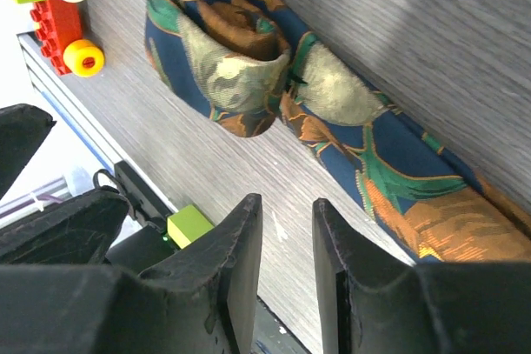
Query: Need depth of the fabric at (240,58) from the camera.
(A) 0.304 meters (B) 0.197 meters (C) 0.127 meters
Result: C
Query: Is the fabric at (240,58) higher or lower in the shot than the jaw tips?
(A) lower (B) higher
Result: B
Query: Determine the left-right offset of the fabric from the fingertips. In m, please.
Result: 0.015 meters to the left
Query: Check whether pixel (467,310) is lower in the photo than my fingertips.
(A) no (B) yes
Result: B
